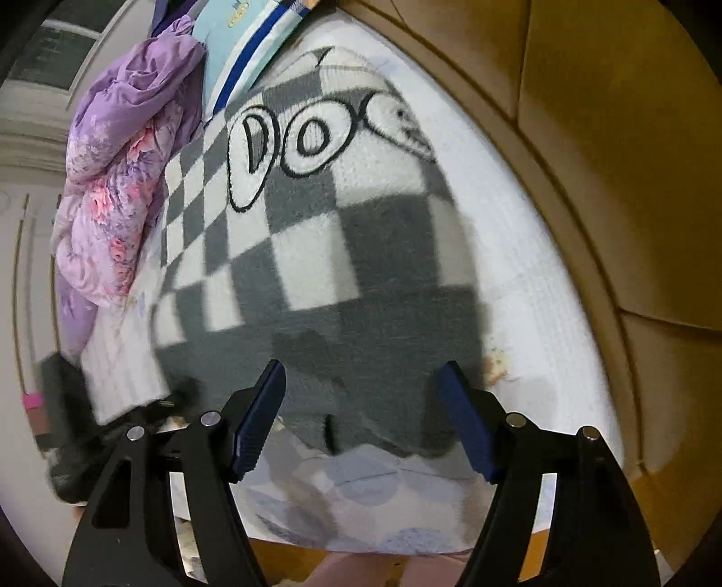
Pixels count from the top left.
1. Find which of the point at 188,97 and the point at 144,283 lies farther from the camera.
Probably the point at 144,283.
2. Report the depth value at the point at 176,145. Use mm.
Estimated at 458 millimeters.
3. whats closer to the camera the point at 179,118 or the point at 138,299
The point at 179,118, by the look of it.
